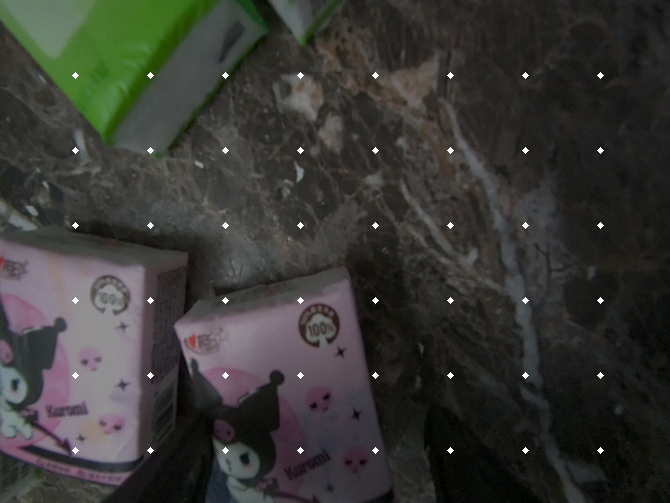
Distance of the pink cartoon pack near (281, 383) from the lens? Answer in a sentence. I'd estimate 7.8 centimetres.
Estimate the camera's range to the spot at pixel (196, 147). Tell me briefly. About 9.7 centimetres from the camera.
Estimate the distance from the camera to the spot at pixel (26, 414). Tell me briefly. 8.4 centimetres or so.
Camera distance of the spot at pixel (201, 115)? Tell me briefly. 9.5 centimetres, roughly.
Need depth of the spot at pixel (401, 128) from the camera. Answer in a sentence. The camera is 9.3 centimetres from the spot at pixel (401, 128).
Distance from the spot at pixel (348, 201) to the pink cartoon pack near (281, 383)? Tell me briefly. About 5.7 centimetres.
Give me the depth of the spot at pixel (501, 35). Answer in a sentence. That's 8.8 centimetres.
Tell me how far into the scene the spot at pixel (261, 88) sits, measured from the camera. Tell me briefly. Estimated at 9.3 centimetres.
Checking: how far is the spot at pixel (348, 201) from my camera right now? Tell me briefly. Depth: 9.6 centimetres.
